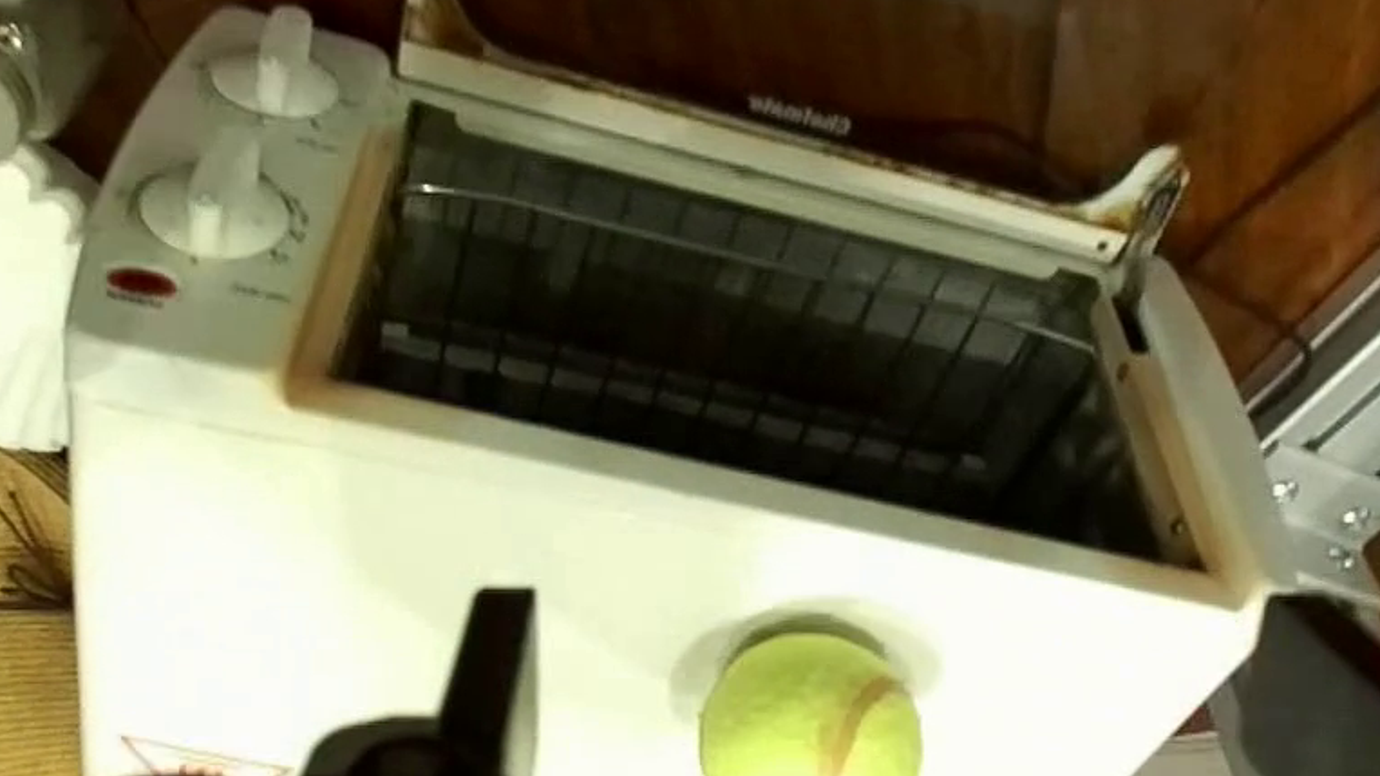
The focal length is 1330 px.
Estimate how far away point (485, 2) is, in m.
0.466
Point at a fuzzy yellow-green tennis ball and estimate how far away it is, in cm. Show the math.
Position in the image: (809, 719)
Opposite edges: (700, 745), (921, 745)
Size in the image = 921 − 700 = 221 px
Real size ≈ 6.1 cm
Distance = focal length × real size ÷ size in the image = 1330 × 6.1 ÷ 221 = 36.7 cm
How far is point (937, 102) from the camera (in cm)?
49.0
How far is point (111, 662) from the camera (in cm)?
40.5
